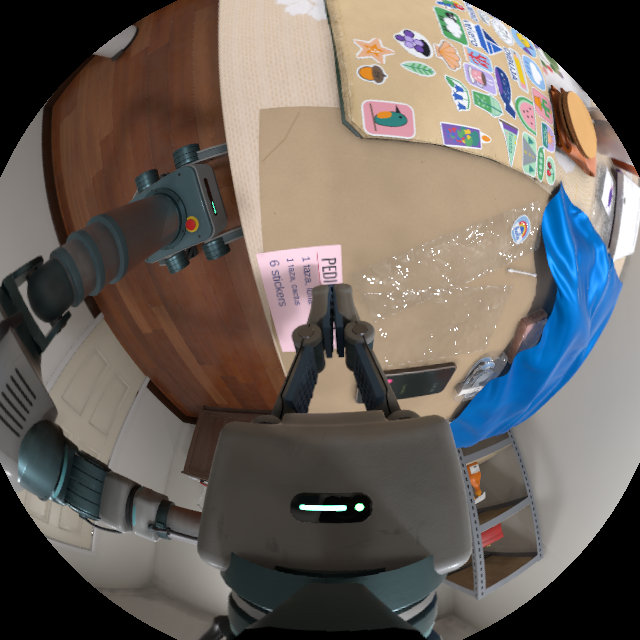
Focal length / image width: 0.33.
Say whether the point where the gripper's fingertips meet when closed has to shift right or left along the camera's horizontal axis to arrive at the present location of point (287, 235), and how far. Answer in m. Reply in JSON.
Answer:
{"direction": "left", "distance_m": 0.036}

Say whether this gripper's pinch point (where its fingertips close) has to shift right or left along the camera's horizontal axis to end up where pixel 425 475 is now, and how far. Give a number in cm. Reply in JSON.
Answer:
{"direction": "right", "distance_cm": 1.7}

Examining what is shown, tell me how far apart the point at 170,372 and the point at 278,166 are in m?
2.06

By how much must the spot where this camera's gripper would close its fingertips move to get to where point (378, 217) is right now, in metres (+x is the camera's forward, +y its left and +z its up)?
(0.023, -0.041, 0.080)

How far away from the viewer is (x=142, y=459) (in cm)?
125.0

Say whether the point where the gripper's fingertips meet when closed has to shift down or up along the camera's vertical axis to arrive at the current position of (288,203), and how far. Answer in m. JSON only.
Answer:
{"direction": "up", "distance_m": 0.088}

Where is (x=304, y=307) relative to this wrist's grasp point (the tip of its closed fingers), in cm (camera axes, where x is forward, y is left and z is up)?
(8.0, 2.4, 0.7)

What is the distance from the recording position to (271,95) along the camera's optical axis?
92mm

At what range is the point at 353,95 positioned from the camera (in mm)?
89

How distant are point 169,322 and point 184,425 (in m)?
1.73

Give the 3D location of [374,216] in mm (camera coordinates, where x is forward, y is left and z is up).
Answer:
(158, -46, 87)

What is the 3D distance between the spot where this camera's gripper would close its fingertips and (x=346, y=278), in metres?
0.07

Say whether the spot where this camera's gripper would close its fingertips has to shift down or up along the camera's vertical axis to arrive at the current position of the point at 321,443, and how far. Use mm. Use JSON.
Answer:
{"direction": "down", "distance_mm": 38}

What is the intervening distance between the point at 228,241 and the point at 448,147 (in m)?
0.65

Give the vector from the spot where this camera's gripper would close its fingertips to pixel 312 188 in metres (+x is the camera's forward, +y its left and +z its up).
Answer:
(0.008, 0.015, 0.098)

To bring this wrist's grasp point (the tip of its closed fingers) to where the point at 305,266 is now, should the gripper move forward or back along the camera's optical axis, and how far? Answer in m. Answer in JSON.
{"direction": "forward", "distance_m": 0.051}

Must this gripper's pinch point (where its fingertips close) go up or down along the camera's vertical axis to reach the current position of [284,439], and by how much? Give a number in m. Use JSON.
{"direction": "down", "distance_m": 0.038}

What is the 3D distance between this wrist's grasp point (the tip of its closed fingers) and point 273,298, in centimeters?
9.3

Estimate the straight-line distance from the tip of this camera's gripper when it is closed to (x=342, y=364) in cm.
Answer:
15.3

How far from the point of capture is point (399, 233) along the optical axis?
16.7cm
